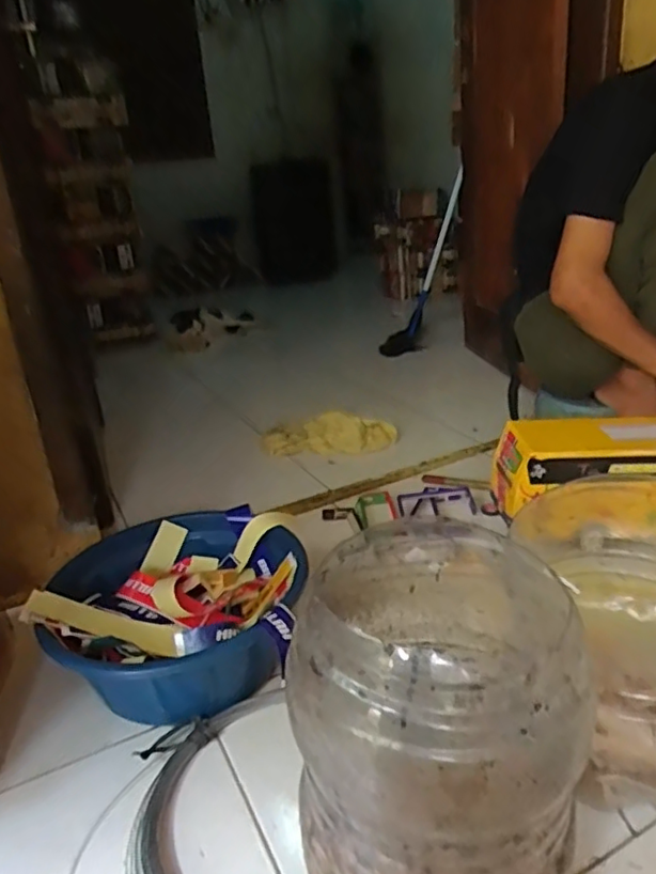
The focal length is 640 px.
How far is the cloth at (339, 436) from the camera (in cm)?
153.9
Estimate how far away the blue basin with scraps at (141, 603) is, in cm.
90.9
